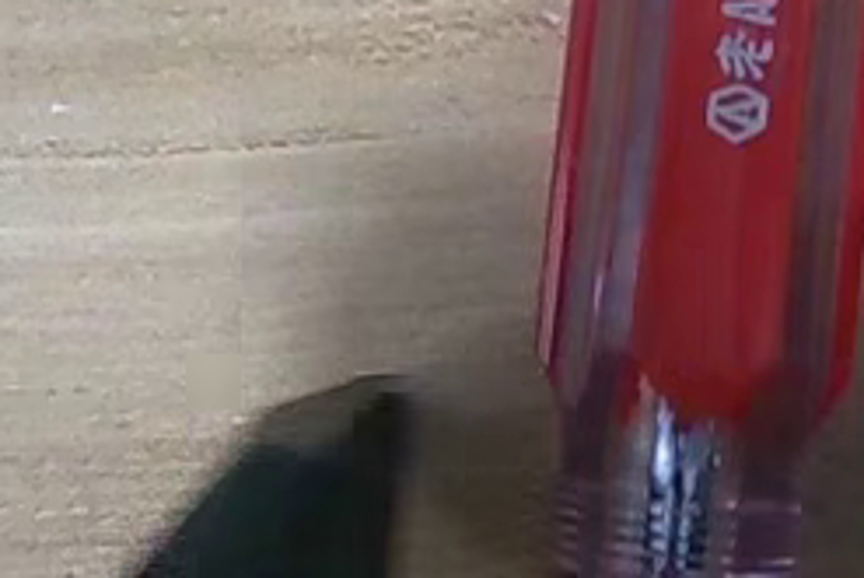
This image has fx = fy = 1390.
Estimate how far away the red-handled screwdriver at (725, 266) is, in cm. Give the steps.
Actual span ≈ 2.2 cm
Endpoints: (548, 250), (858, 279)
Span in pixels = √((858 - 548)² + (279 - 250)²) = 311 px
Distance = focal length × actual span / span in pixels = 1390 × 2.2 / 311 = 9.8 cm
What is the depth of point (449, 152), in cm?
11.6
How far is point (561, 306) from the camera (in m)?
0.099
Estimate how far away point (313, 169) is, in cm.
11.7
